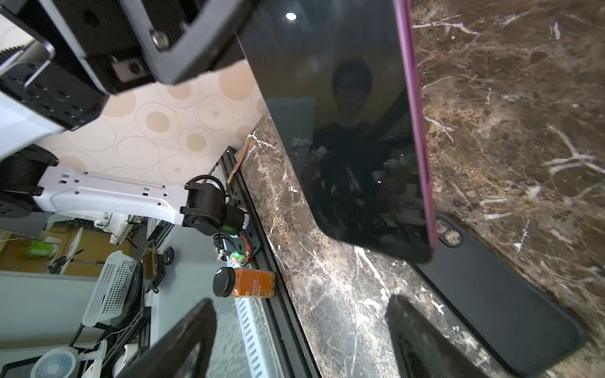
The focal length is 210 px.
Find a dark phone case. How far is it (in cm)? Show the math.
Pixel: (520, 326)
Edge pixels: (468, 330), (515, 272)
Apparent size = √((515 − 468)² + (330 − 272)²) = 75 px
True size ≈ 7.4 cm
Depth = focal length × true size / apparent size = 210 × 7.4 / 75 = 20.7 cm
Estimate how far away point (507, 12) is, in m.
0.308
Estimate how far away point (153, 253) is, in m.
0.724
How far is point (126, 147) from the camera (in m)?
0.601
